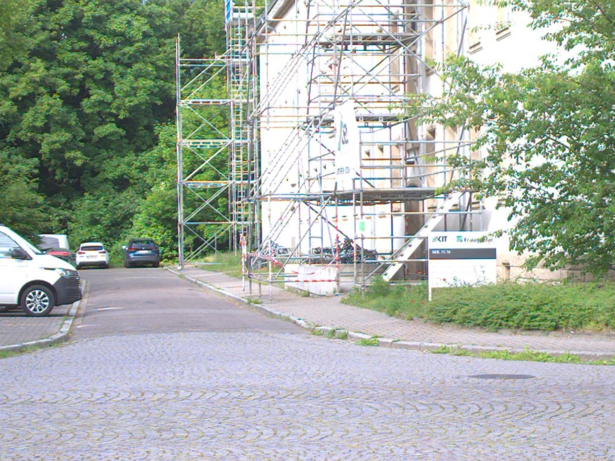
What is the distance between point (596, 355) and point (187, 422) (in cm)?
1018

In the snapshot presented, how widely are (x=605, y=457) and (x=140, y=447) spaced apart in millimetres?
3446

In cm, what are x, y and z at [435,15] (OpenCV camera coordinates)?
(320, -535, 4781)

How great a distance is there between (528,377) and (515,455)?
7.84 meters

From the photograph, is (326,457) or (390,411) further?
(390,411)

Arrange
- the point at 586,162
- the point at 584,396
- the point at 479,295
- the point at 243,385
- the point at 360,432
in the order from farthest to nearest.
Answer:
the point at 586,162 → the point at 479,295 → the point at 243,385 → the point at 584,396 → the point at 360,432

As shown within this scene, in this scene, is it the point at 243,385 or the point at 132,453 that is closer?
the point at 132,453

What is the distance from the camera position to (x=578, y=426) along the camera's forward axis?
15.3m

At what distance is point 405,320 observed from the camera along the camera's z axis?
33317mm

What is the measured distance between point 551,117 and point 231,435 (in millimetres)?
15940

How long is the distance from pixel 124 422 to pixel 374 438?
241cm

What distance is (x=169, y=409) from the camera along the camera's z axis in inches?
654

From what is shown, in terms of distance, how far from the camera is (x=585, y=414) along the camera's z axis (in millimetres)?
15892

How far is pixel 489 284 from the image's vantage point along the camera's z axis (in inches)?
1364

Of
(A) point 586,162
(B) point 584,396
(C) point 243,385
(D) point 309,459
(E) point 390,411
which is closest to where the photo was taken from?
(D) point 309,459

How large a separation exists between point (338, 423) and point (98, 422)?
198 cm

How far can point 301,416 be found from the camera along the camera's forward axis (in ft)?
52.7

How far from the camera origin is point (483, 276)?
113ft

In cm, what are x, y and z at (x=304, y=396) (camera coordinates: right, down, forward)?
(-2, 153, 1774)

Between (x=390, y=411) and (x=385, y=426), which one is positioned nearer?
(x=385, y=426)

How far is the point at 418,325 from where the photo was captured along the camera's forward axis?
3156cm

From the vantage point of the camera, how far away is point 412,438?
47.3 ft

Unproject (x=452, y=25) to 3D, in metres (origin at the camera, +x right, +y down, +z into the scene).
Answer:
(3.41, -4.77, 44.71)
